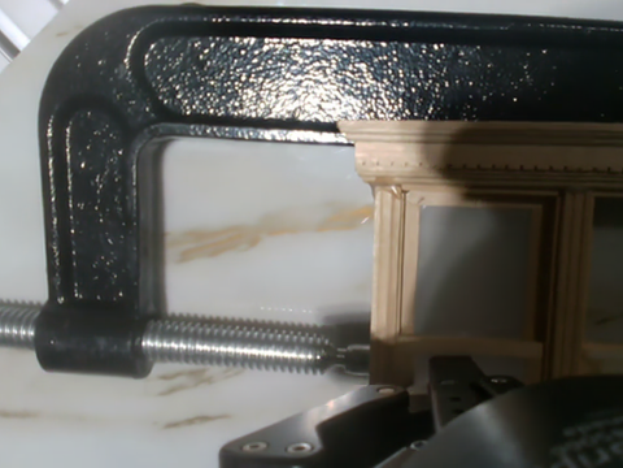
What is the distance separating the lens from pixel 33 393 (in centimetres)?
25.7

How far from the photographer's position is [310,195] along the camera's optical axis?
0.229m

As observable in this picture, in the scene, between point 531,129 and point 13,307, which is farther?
point 13,307

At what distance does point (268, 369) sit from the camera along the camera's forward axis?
228 millimetres

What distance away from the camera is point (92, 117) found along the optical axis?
219 mm

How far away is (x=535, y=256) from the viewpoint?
0.677ft

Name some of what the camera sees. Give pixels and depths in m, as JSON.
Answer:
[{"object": "screw", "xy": [188, 343], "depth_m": 0.227}]

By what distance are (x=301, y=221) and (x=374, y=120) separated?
50 mm

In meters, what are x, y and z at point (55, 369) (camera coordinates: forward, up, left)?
(0.230, -0.051, 0.096)

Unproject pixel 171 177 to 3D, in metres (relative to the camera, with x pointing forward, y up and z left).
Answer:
(0.233, 0.022, 0.054)

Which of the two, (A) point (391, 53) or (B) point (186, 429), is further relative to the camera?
(B) point (186, 429)

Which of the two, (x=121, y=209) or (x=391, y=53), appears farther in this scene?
(x=121, y=209)

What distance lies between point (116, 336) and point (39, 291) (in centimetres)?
4.9

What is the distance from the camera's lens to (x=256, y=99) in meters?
0.211

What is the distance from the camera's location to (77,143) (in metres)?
0.222

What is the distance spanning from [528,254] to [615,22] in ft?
0.275

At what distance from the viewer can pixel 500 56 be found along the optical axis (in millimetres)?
200

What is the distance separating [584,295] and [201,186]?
0.147 metres
